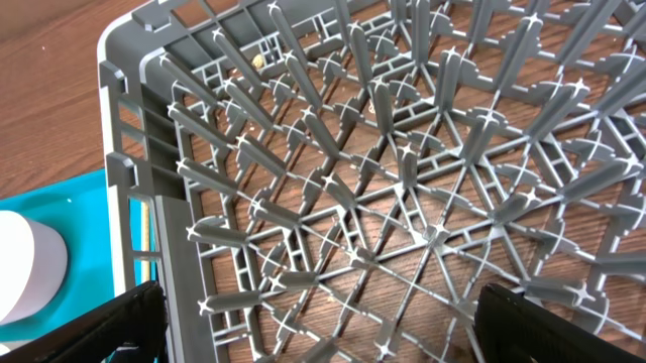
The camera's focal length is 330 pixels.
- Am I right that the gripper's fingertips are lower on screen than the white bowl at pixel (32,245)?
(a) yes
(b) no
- (a) yes
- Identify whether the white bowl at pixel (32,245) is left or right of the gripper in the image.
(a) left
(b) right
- (a) left
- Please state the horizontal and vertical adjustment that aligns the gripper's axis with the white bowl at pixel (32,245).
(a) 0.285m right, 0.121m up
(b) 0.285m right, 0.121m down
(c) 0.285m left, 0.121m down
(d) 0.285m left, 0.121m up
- (c) 0.285m left, 0.121m down
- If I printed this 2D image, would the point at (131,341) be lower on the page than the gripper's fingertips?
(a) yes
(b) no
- (a) yes
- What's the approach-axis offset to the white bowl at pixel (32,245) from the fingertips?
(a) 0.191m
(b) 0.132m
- (a) 0.191m
